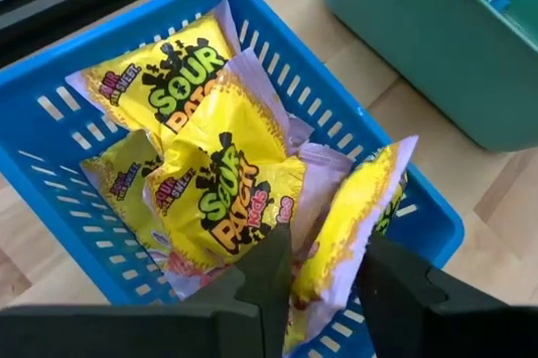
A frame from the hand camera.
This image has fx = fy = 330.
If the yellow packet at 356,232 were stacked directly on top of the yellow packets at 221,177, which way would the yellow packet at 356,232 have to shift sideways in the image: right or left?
Left

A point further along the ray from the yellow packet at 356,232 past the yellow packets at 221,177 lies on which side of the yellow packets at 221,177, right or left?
Left

